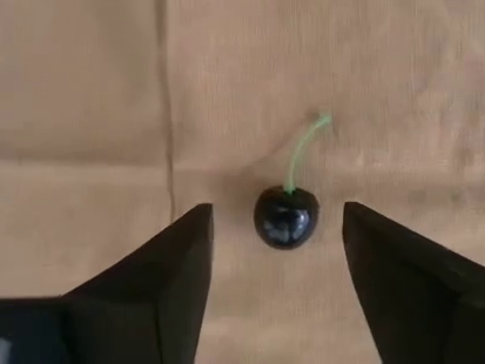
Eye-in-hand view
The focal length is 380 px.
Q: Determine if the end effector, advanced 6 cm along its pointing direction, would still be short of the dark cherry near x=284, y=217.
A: Nope.
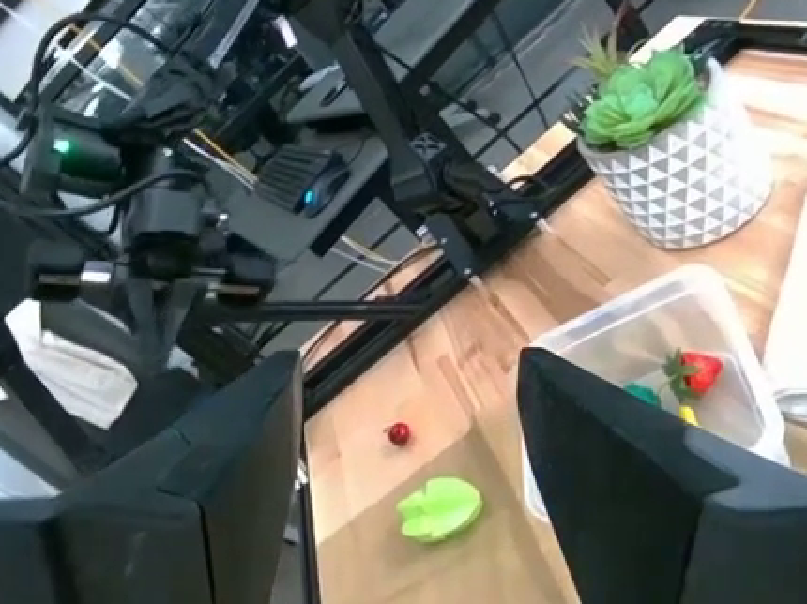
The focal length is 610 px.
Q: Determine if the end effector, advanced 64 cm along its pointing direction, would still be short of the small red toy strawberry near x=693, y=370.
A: Nope.
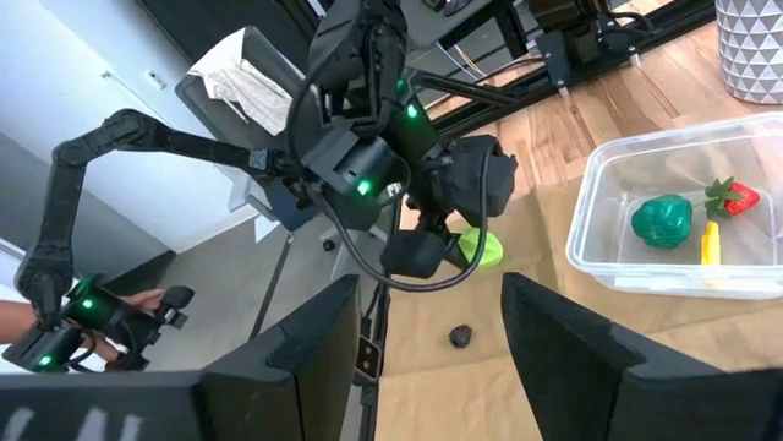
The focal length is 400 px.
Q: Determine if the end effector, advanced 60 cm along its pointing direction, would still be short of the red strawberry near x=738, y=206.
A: Nope.
